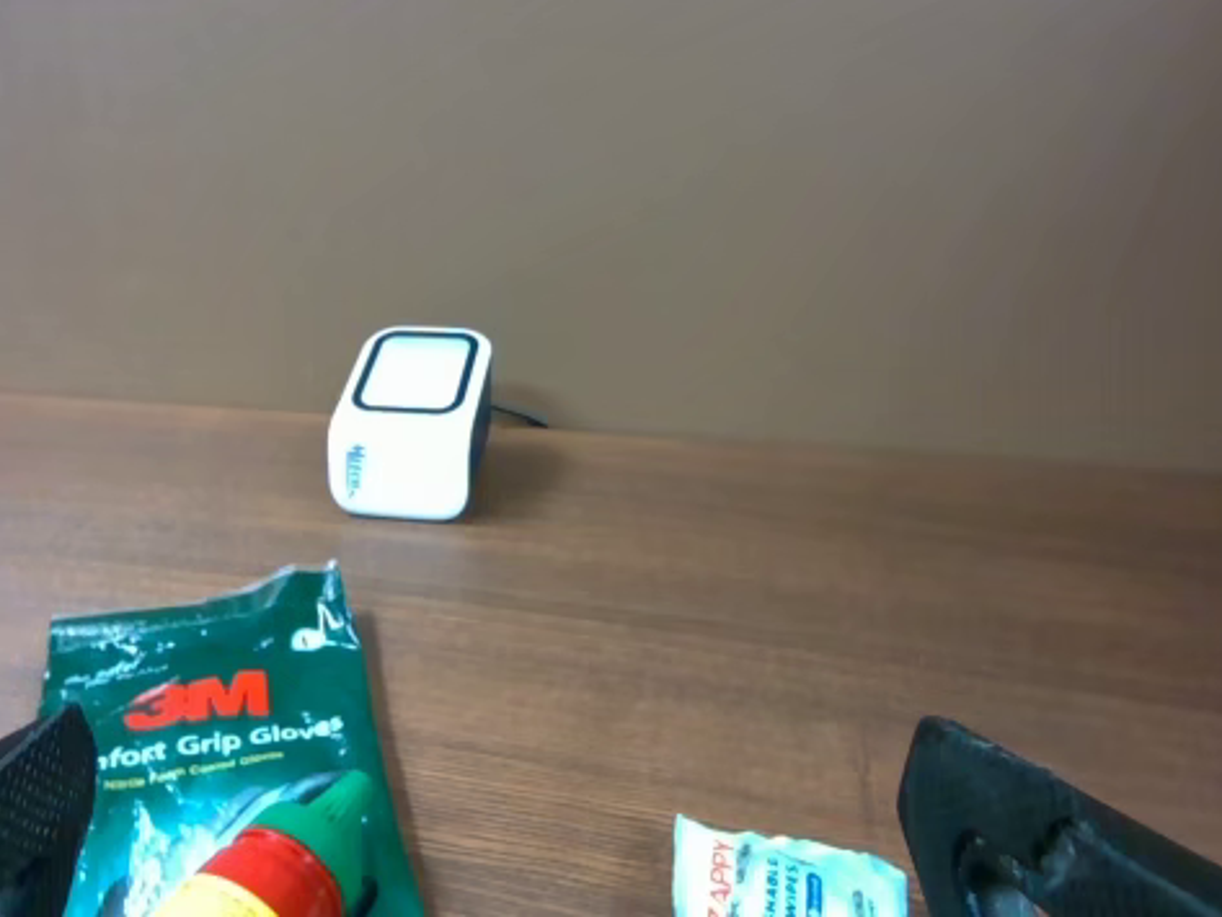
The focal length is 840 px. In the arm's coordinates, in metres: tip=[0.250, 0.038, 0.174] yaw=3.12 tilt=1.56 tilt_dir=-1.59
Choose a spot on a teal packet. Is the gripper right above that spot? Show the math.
Teal packet: at (215, 685)
Going straight down, the gripper lands: below the image
Gap right in the image ≈ -0.126 m
Gap up in the image ≈ 0.209 m
Image right, in the arm's axes = (cos(yaw), sin(yaw)) = (cos(3.12), sin(3.12)) = (-1.000, 0.022)
Image up, in the arm's axes = (-sin(yaw), cos(yaw)) = (-0.022, -1.000)
Move = gap right × image right + gap up × image up = -0.126 × (-1.000, 0.022) + 0.209 × (-0.022, -1.000) = (0.121, -0.212) m
Target = tip + move = (0.250, 0.038) + (0.121, -0.212) = (0.371, -0.174) m
Distance to move = √(0.121² + (-0.212)²) = 0.244 m
Lined up (within 0.02 m)? 0.244 ≥ 0.02, so no
